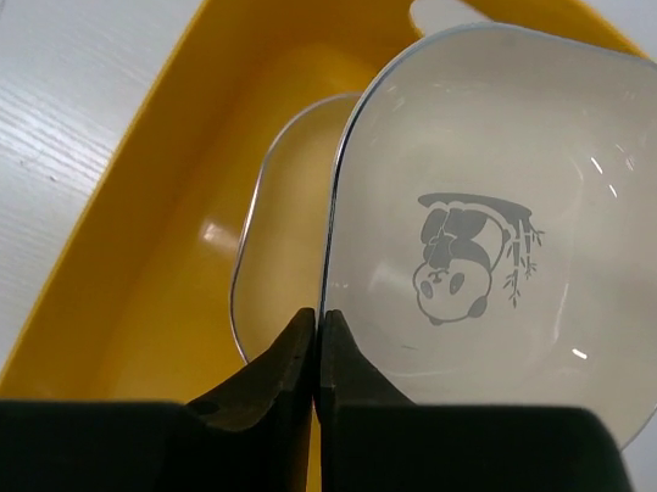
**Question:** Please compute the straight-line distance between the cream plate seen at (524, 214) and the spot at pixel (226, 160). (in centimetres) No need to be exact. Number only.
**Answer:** 15

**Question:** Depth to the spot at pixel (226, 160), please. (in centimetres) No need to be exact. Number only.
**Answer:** 26

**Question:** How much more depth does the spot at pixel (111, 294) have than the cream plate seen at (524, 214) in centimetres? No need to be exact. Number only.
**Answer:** 3

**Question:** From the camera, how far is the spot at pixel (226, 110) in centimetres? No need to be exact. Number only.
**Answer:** 24

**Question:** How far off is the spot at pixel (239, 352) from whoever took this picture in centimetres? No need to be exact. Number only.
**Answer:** 26

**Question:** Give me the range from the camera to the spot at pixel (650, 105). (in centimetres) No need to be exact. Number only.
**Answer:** 17

